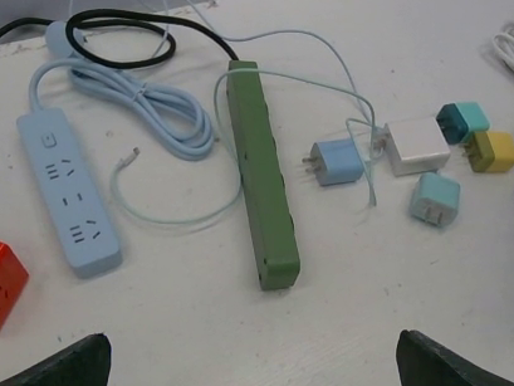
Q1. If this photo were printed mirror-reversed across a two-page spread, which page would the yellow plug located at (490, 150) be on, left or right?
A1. left

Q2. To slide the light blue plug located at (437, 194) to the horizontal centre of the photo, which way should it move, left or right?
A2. left

